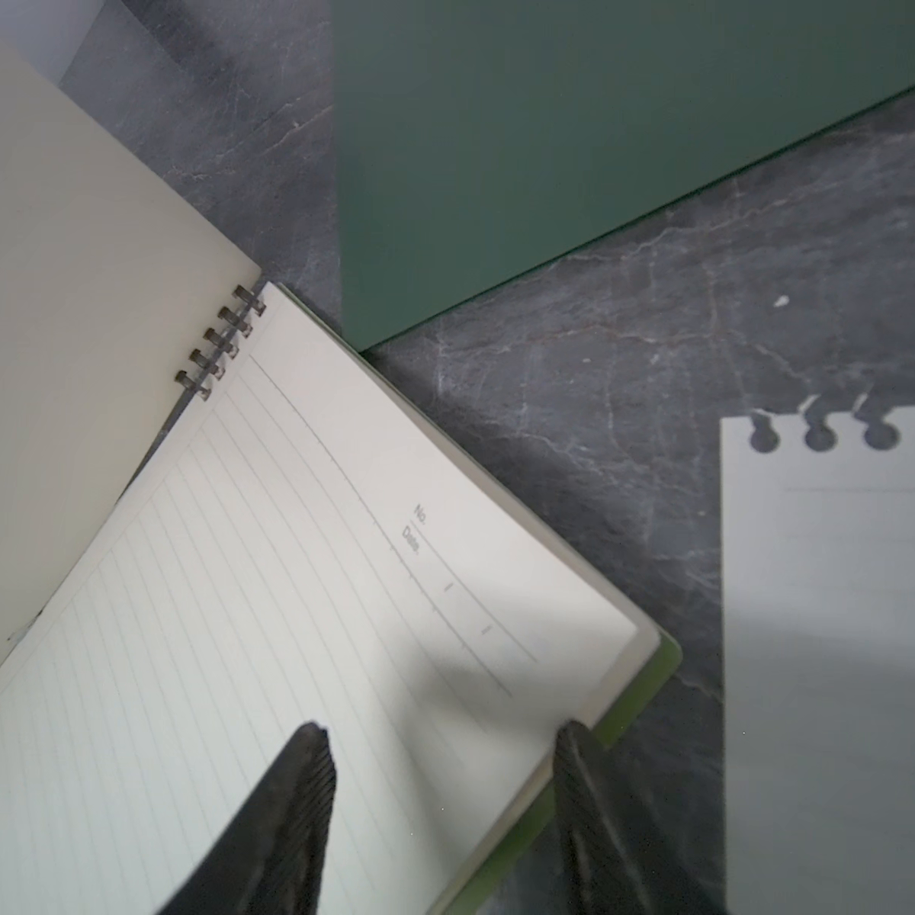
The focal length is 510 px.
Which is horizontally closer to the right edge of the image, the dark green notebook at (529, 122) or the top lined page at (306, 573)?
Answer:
the dark green notebook
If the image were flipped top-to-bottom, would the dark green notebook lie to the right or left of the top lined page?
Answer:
right
